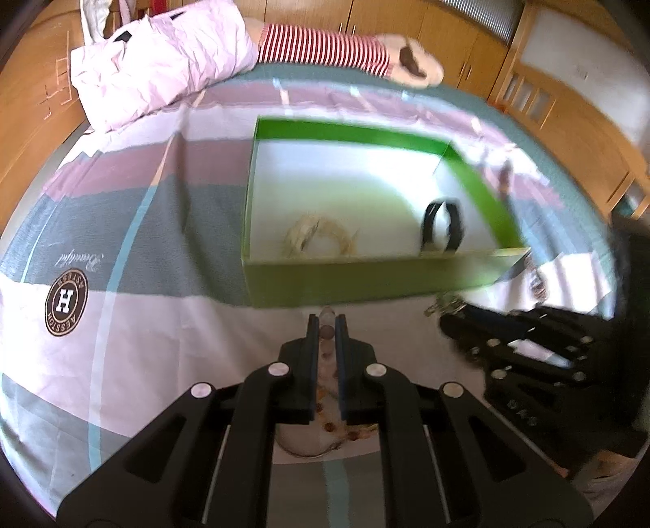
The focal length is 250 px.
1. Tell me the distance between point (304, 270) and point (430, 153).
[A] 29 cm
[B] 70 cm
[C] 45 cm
[A] 29 cm
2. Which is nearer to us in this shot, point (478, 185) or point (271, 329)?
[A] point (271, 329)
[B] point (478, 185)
[A] point (271, 329)
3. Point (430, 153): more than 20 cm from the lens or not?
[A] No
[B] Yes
[B] Yes
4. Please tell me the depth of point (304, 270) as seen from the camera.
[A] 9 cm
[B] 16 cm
[B] 16 cm
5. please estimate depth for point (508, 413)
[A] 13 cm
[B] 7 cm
[B] 7 cm
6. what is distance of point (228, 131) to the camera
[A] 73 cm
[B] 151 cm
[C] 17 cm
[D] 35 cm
[D] 35 cm
